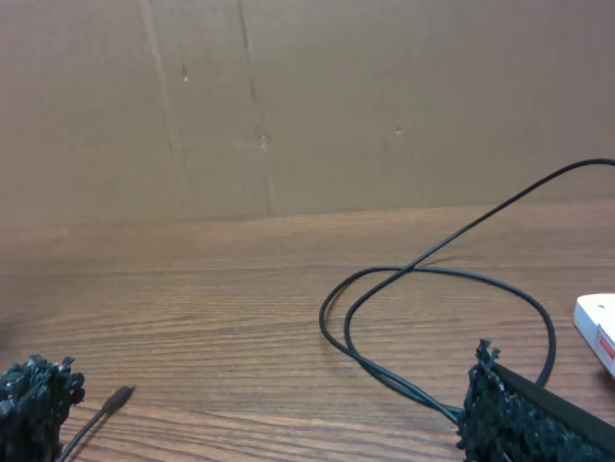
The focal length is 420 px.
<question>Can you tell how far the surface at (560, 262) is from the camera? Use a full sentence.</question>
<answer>The surface at (560, 262) has a depth from the camera of 0.459 m.</answer>
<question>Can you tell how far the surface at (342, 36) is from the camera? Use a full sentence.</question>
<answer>The surface at (342, 36) has a depth from the camera of 0.544 m.</answer>
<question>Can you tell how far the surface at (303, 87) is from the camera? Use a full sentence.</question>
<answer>The surface at (303, 87) has a depth from the camera of 0.578 m.</answer>
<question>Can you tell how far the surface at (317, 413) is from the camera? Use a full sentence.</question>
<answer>The surface at (317, 413) has a depth from the camera of 0.314 m.</answer>
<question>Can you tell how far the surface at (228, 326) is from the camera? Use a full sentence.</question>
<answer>The surface at (228, 326) has a depth from the camera of 0.420 m.</answer>
